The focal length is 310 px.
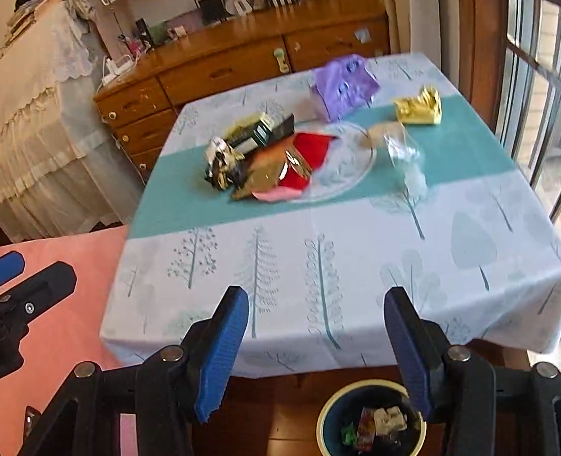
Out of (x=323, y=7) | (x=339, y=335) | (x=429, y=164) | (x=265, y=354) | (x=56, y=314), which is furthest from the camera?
(x=323, y=7)

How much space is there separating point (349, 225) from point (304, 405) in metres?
0.707

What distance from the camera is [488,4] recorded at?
46.7cm

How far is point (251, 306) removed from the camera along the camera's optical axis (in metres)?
0.373

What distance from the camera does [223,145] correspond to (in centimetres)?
49.1

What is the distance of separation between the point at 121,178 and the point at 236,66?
835 millimetres

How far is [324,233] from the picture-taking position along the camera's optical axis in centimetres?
40.8

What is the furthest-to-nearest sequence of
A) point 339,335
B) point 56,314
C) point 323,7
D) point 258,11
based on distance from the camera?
point 258,11 > point 323,7 > point 56,314 > point 339,335

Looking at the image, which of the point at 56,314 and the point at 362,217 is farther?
the point at 56,314

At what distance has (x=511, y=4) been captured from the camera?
17.02 inches

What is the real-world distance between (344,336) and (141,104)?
1169mm

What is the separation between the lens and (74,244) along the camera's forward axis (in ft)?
2.655

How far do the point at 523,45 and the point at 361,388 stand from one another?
90.7 centimetres

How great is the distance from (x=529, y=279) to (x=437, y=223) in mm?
139

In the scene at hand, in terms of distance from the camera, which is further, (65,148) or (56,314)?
(65,148)

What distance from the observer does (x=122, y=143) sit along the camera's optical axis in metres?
1.266

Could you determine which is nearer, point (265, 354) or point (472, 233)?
point (472, 233)

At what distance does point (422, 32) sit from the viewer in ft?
2.237

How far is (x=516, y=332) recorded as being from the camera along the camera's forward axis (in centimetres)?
35.8

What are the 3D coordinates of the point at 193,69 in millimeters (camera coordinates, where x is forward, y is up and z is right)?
(984, 551, -322)

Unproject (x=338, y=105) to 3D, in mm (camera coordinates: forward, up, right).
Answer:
(536, 223, 104)

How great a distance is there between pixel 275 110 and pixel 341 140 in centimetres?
20.3

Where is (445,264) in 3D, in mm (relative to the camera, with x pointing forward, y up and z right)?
(325, -45, 189)
